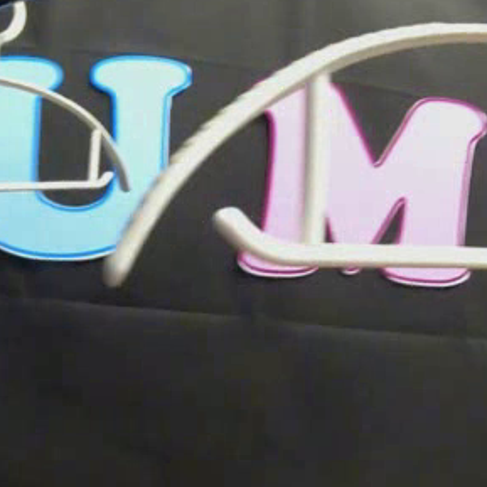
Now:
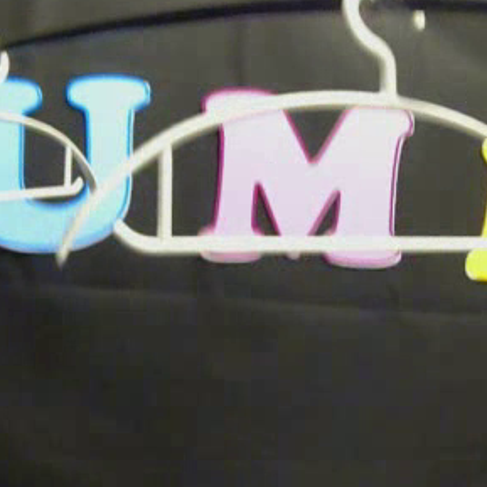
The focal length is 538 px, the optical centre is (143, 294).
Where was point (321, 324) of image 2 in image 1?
[380, 347]
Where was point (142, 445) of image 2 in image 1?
out of view
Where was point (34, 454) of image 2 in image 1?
out of view
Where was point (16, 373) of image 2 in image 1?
[20, 402]
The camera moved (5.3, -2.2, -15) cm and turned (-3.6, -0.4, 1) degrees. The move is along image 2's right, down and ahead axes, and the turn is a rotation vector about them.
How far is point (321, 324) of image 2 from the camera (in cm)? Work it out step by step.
Match in image 1: (380, 347)
Lens distortion: too large to triangulate
Depth ≈ 90.2 cm
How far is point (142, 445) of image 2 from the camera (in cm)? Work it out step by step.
Match in image 1: out of view, so can't triangulate
Depth ≈ 100.8 cm
